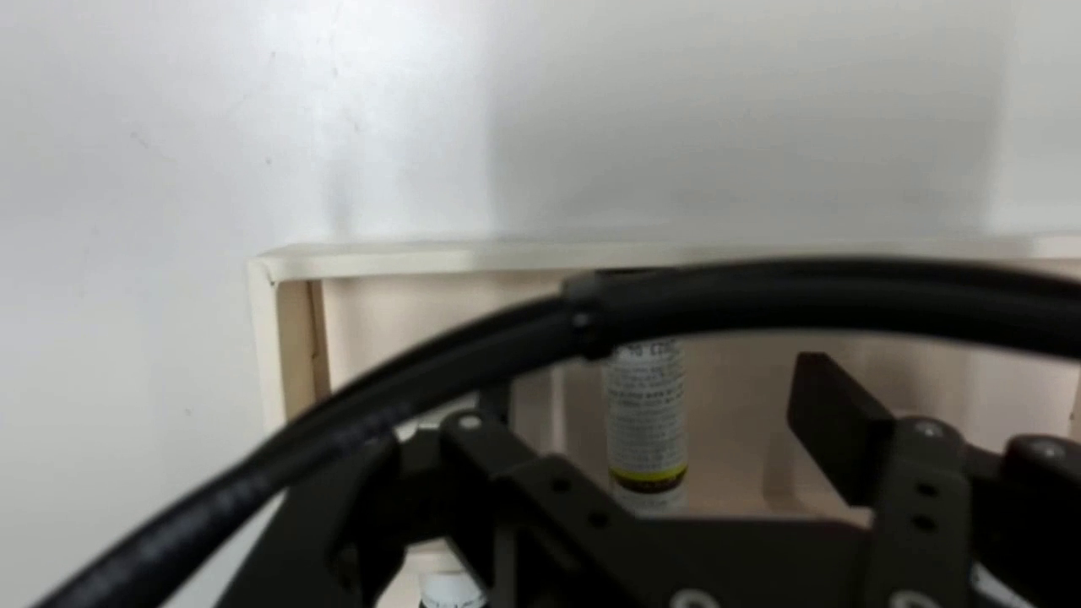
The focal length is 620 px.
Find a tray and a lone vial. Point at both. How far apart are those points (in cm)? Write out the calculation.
Tray: pixel (473, 259), depth: about 16.5 cm
Lone vial: pixel (647, 405), depth: about 17.3 cm
Offset across the image: about 6.2 cm
Depth offset = 17.3 - 16.5 = 0.8 cm
Straight-line distance = sqrt(offset across the image^2 + depth offset^2) = sqrt(6.2^2 + 0.8^2) = 6.3 cm
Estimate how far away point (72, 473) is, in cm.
19.1
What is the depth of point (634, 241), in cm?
17.7
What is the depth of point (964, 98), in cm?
17.6
